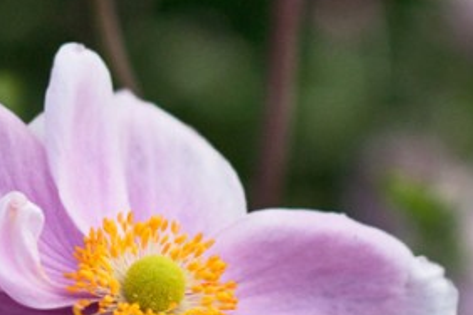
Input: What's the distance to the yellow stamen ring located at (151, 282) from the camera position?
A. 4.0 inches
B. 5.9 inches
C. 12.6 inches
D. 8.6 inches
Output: C.
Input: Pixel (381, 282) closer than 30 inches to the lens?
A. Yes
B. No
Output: A.
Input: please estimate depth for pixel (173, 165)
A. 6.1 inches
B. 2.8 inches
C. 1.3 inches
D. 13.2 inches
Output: D.
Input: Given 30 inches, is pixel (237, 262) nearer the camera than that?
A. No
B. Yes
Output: B.
